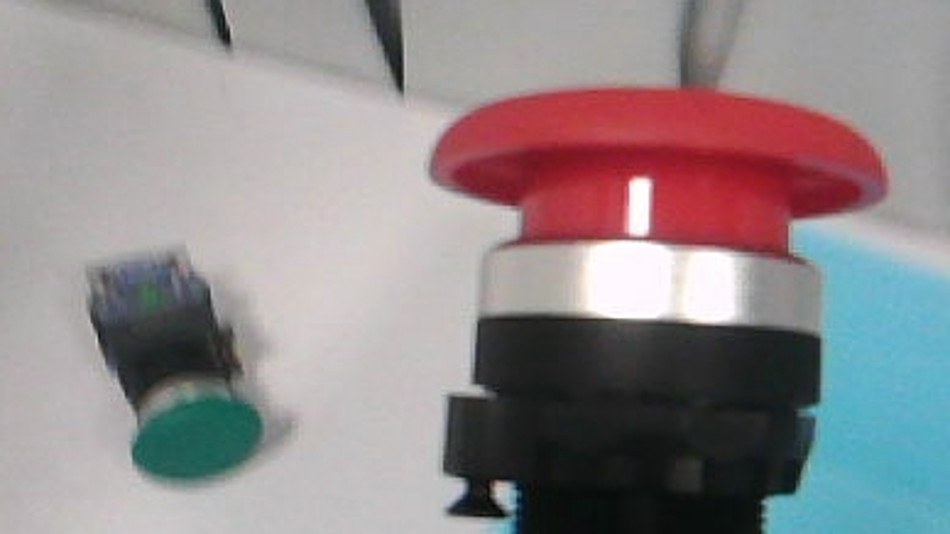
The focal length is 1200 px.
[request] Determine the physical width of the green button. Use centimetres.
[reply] 3.6 centimetres
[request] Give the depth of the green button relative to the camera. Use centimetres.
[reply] 36.7 centimetres
